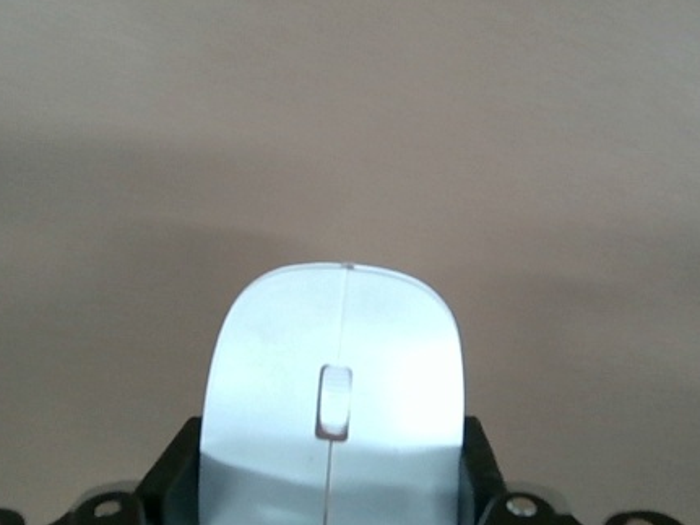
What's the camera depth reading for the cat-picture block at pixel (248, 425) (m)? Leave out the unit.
Not in this picture.
What's the as-the-crow-flies distance from the white mouse at pixel (335, 389) to the point at (80, 400) (m)? Leave out the unit.
0.178
